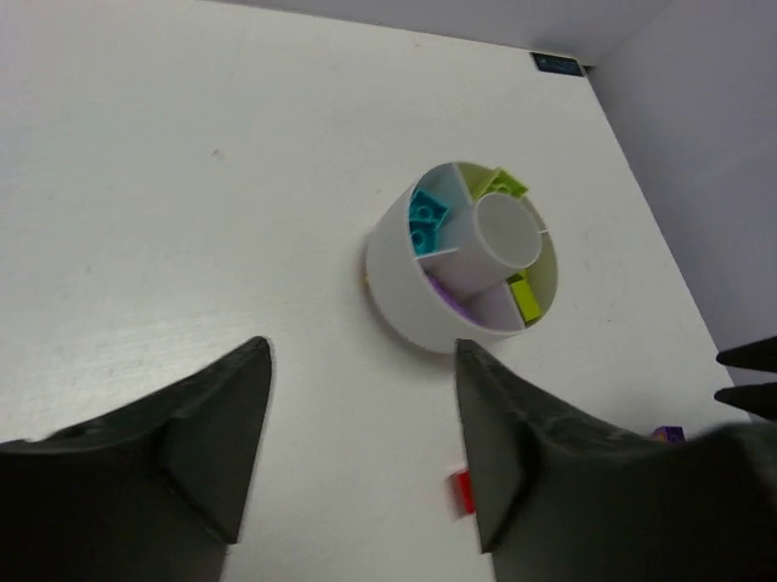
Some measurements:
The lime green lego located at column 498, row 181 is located 29.7 cm from the end effector's fingertips.
